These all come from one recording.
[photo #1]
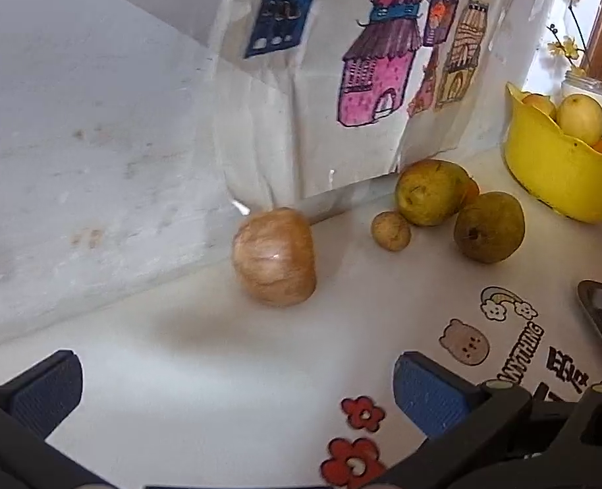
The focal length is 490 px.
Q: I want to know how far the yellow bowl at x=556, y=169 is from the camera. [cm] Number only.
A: 47.8
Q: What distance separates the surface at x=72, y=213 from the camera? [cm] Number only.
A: 18.4
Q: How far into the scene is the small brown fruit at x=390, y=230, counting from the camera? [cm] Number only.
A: 33.2
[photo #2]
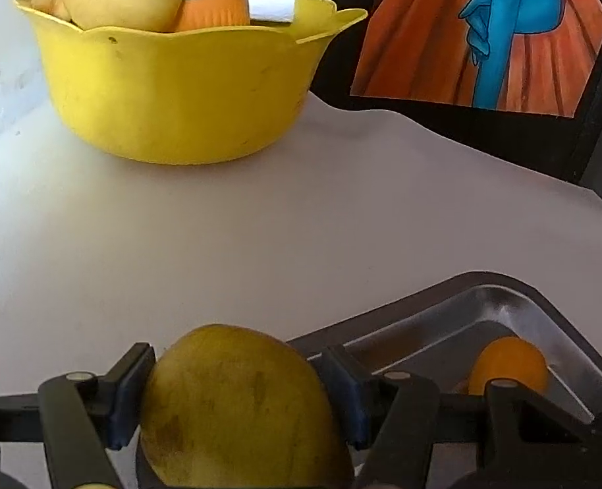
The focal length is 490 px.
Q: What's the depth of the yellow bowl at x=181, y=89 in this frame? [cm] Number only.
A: 22.2
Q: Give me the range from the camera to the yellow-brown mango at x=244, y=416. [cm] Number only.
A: 10.6
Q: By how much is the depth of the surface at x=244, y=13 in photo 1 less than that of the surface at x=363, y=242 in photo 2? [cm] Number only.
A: 7.4
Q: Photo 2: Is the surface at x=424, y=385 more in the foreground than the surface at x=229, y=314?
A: yes
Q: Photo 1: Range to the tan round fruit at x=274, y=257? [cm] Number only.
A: 23.5
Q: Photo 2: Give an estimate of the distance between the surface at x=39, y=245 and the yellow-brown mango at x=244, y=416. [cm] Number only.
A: 15.8
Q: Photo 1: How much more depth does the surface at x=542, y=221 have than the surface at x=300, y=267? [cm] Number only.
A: 24.0
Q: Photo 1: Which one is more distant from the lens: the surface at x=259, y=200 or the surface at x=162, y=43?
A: surface at x=259, y=200
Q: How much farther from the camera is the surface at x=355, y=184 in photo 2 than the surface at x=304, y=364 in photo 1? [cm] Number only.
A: 8.1
